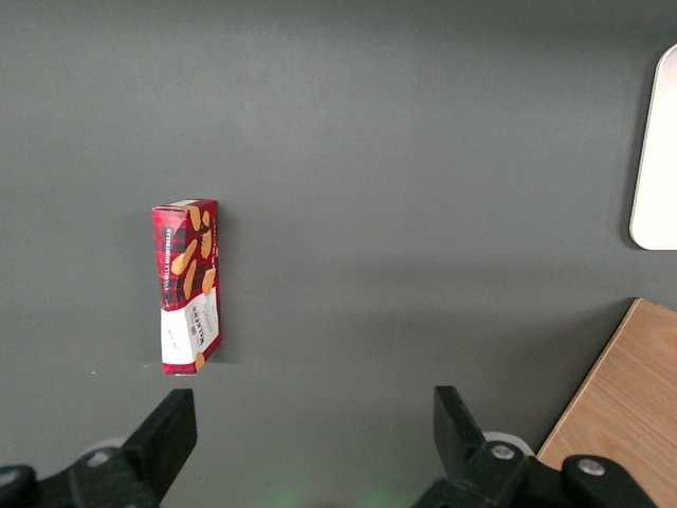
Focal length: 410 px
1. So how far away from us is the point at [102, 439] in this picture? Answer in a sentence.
Looking through the camera, the point at [102, 439] is about 65 cm away.
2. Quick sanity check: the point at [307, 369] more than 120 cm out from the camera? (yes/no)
no
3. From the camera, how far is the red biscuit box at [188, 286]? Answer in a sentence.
The distance between the lens and the red biscuit box at [188, 286] is 47 cm.
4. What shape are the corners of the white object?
Rounded.
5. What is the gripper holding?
The gripper isn't holding anything.
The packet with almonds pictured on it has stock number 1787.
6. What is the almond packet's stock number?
The almond packet's stock number is 1787.
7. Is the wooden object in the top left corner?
No, it's at the bottom right.
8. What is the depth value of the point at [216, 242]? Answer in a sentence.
The point at [216, 242] appears at a camera distance of 53 cm.
